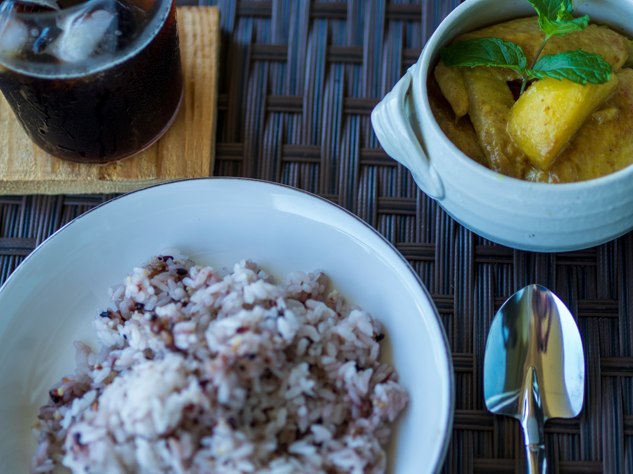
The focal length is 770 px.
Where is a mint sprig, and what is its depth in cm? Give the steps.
Position in the image: (517, 61)
Edges: (440, 51), (612, 71)
Apparent size = sqrt((612 - 440)**2 + (71 - 51)**2) = 173 px
True size ~ 6.5 cm
Depth = focal length * true size / apparent size = 770 * 6.5 / 173 = 28.9 cm
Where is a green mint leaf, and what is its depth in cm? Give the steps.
Position in the image: (485, 54)
Edges: (440, 52), (525, 55)
Apparent size = sqrt((525 - 440)**2 + (55 - 52)**2) = 85 px
True size ~ 3.2 cm
Depth = focal length * true size / apparent size = 770 * 3.2 / 85 = 29.0 cm
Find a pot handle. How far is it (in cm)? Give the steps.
Position in the image: (404, 135)
Edges: (389, 92), (433, 198)
Apparent size = sqrt((433 - 389)**2 + (198 - 92)**2) = 115 px
True size ~ 4.4 cm
Depth = focal length * true size / apparent size = 770 * 4.4 / 115 = 29.5 cm
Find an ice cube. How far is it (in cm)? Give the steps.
Position in the image: (82, 35)
Edges: (57, 57), (109, 11)
Apparent size = sqrt((109 - 57)**2 + (57 - 11)**2) = 69 px
True size ~ 2.6 cm
Depth = focal length * true size / apparent size = 770 * 2.6 / 69 = 29.0 cm
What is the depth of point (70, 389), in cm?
29.7
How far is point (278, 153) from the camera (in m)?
0.36
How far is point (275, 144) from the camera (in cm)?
36.2
